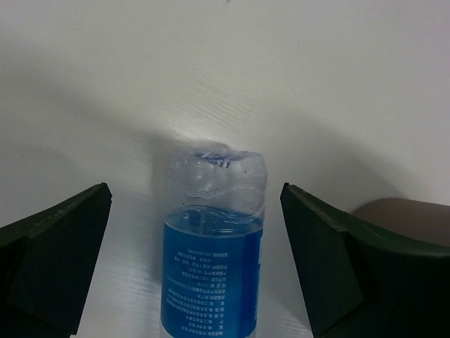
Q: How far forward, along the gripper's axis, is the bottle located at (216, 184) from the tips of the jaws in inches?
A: about 0.8 inches
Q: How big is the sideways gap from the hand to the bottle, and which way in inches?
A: right 0.5 inches
